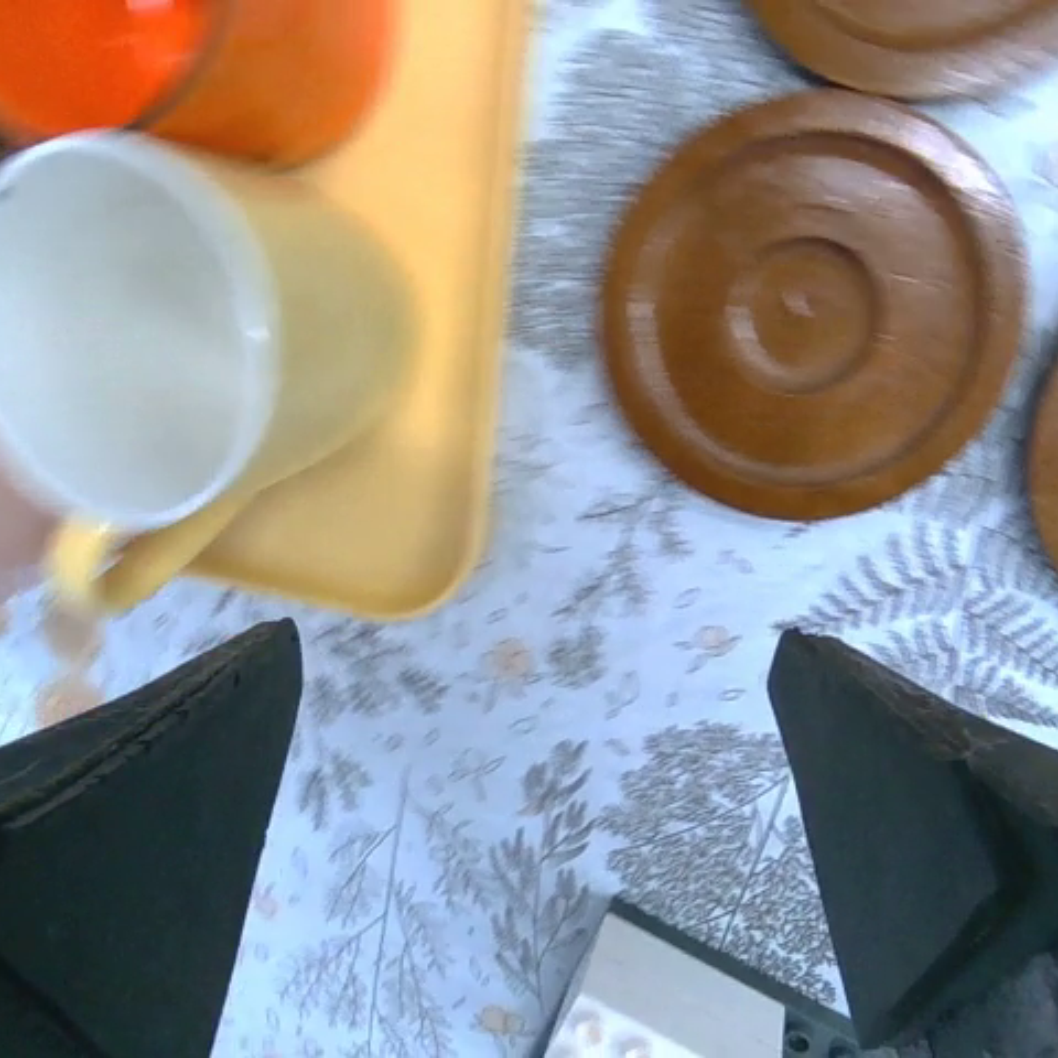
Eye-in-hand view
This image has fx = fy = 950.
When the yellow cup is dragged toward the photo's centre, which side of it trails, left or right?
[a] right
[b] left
[b] left
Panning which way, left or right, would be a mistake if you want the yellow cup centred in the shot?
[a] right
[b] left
[a] right
